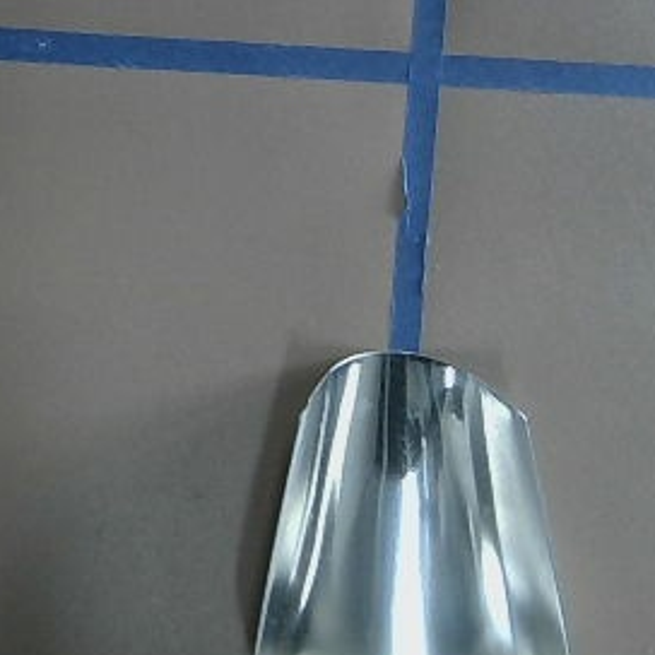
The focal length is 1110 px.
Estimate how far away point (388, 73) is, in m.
0.347
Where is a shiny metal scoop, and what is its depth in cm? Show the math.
Pixel: (410, 634)
Edge pixels: (273, 559), (550, 559)
Apparent size = 550 − 273 = 277 px
Real size ≈ 8.6 cm
Distance = focal length × real size / apparent size = 1110 × 8.6 / 277 = 34.5 cm
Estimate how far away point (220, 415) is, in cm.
35.1
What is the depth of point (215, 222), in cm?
34.6
